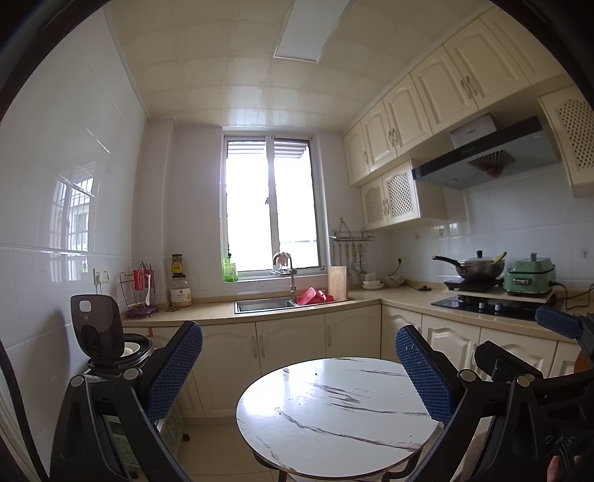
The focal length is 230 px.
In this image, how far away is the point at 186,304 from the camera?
1.744 m

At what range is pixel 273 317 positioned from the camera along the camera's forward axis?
1.548 m

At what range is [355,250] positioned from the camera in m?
2.438

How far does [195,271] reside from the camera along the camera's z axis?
196.6 cm

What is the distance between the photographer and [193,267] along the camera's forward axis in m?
1.968

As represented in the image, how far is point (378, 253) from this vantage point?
2.475 m

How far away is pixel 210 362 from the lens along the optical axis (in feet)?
4.593

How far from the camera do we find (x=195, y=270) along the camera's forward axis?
1966 millimetres

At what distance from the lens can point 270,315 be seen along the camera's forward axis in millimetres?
1541
